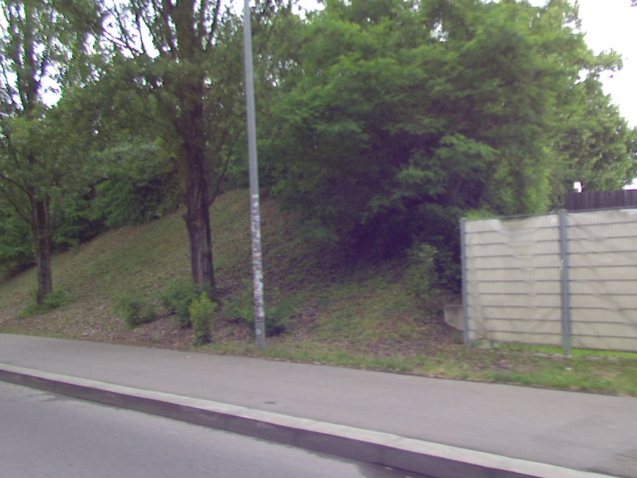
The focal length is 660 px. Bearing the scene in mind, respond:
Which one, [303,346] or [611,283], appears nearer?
[611,283]

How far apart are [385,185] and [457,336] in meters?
4.38

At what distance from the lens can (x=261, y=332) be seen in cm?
1401

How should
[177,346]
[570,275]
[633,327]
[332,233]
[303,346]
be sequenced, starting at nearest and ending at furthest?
[633,327] < [570,275] < [303,346] < [177,346] < [332,233]

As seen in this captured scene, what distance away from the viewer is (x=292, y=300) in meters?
14.1

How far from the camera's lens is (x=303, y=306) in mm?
15054

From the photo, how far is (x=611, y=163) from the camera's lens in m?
27.7

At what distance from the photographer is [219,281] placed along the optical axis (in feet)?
63.5

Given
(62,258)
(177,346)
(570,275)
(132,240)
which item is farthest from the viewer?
(62,258)

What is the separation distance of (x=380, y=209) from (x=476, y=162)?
3.36 metres

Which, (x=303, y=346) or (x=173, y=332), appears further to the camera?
(x=173, y=332)

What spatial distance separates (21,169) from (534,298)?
1966 centimetres

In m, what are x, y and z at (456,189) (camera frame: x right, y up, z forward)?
(3.17, 1.10, 14.78)

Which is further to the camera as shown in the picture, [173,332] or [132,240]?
[132,240]

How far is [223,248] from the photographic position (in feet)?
70.9

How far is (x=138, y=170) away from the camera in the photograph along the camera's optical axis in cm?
2968

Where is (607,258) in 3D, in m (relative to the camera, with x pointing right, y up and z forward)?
(4.17, -0.26, 9.04)

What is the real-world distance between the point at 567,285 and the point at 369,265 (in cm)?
685

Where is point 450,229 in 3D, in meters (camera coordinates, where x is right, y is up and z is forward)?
(3.12, 0.22, 15.12)

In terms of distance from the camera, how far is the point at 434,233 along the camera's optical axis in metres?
14.9

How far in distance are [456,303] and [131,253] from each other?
16.7 meters

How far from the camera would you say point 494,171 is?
17.1m

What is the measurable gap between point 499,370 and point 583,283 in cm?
212
